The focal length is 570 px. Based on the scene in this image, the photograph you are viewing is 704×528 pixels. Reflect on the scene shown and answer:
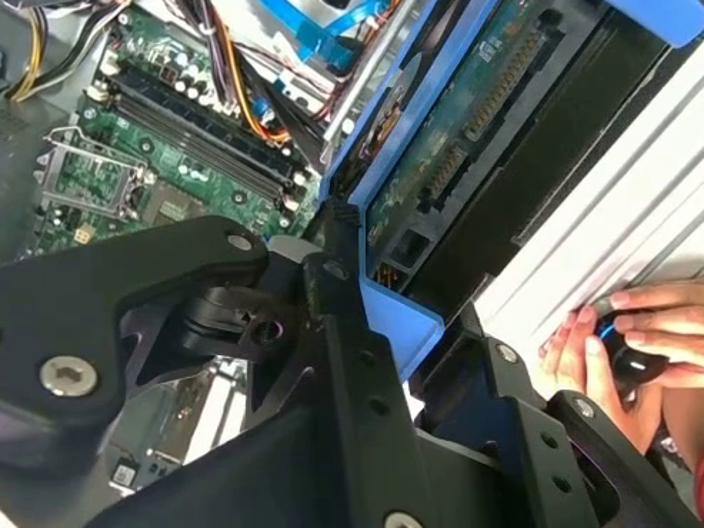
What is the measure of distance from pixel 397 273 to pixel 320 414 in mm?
55

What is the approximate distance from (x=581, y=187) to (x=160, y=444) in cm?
37.4

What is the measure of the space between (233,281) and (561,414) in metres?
0.07

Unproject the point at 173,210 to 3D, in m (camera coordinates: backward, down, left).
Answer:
(-0.438, -0.041, 0.137)

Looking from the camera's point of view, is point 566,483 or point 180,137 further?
point 180,137

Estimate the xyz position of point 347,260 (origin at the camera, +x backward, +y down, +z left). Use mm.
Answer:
(-121, -1, 1)

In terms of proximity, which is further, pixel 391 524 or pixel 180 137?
pixel 180 137

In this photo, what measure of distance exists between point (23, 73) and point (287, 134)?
0.20 meters

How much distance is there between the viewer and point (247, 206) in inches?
17.06

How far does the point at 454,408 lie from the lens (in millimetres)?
118

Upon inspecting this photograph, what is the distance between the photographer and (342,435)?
70 millimetres

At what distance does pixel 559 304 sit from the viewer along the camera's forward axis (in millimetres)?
488

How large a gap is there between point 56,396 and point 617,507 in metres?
0.09

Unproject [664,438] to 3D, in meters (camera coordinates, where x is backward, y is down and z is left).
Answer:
(-0.791, 0.250, -0.446)

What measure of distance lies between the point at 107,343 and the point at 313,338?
0.107ft

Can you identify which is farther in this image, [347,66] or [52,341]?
[347,66]

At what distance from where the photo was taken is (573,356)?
46.3cm

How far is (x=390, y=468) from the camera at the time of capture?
6.8 cm

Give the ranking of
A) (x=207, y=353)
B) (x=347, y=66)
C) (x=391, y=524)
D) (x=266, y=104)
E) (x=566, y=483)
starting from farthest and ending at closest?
(x=266, y=104), (x=347, y=66), (x=207, y=353), (x=566, y=483), (x=391, y=524)

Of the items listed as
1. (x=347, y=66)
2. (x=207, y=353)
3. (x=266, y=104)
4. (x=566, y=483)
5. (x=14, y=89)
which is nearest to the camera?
(x=566, y=483)

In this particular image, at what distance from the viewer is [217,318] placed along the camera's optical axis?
3.98 inches

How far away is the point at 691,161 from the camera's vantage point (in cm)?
42.3

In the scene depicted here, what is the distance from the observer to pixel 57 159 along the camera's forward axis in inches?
15.64
